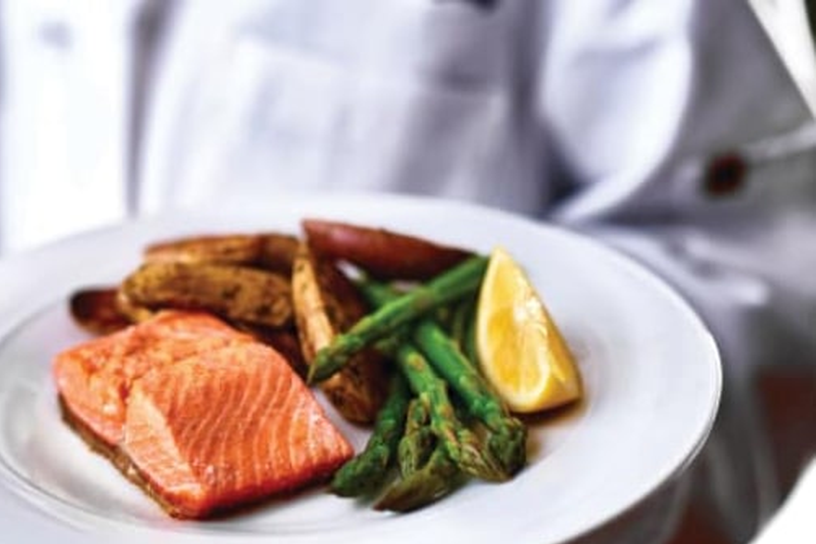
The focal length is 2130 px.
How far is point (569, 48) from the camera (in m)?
0.891
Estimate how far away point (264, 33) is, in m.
0.928
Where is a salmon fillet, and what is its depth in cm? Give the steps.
Location: (197, 414)
Opposite edges: (54, 365), (344, 460)
Size in pixels = √((344 - 54)² + (460 - 365)²) = 305 px
True size ≈ 9.7 cm
Distance = focal length · true size / size in pixels = 2130 · 9.7 / 305 = 67.7 cm
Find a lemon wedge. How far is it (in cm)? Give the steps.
Location: (522, 341)
Opposite edges: (491, 254), (548, 408)
Size in pixels = √((548 - 491)² + (408 - 254)²) = 164 px
True size ≈ 5.3 cm
Distance = focal length · true size / size in pixels = 2130 · 5.3 / 164 = 68.8 cm
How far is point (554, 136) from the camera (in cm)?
93.1
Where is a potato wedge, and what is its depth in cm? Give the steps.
Location: (326, 323)
Opposite edges: (303, 243), (368, 424)
Size in pixels = √((368 - 303)² + (424 - 243)²) = 192 px
True size ≈ 6.4 cm
Distance = focal length · true size / size in pixels = 2130 · 6.4 / 192 = 71.0 cm
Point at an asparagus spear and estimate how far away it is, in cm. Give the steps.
Location: (466, 388)
Opposite edges: (373, 282), (523, 465)
Size in pixels = √((523 - 373)² + (465 - 282)²) = 237 px
True size ≈ 7.6 cm
Distance = focal length · true size / size in pixels = 2130 · 7.6 / 237 = 68.3 cm
